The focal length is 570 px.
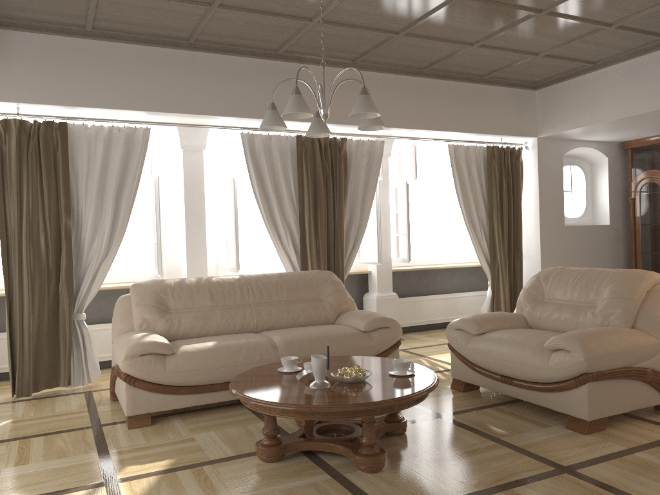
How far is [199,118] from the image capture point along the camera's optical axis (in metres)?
5.18

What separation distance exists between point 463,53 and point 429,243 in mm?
2620

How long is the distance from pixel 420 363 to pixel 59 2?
410 centimetres

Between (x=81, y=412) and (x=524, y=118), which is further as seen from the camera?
(x=524, y=118)

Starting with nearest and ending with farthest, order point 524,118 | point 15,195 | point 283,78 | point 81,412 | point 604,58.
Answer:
point 81,412 < point 15,195 < point 283,78 < point 604,58 < point 524,118

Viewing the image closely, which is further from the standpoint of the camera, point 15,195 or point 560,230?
point 560,230

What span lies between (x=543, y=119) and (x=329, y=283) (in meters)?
3.55

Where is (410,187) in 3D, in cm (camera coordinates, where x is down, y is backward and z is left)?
(-76, -719, -101)

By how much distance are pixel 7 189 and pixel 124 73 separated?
1.31 metres

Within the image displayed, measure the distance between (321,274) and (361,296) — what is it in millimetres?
1827

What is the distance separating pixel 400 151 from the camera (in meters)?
6.71

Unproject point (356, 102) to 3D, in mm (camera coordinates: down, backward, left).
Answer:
(-756, -2972, -139)

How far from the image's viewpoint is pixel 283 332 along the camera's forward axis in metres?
4.31

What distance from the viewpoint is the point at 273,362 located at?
402 centimetres

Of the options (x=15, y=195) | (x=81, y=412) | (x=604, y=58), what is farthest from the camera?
(x=604, y=58)

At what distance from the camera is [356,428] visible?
10.7 ft

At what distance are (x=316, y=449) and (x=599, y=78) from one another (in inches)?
197

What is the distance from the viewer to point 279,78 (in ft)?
17.6

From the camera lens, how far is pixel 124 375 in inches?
143

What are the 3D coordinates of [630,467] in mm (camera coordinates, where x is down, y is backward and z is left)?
(1078, -2800, -1473)

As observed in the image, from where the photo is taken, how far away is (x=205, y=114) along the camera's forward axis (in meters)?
5.05

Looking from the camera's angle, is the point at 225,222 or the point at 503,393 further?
the point at 225,222

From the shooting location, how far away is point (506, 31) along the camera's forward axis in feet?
15.9
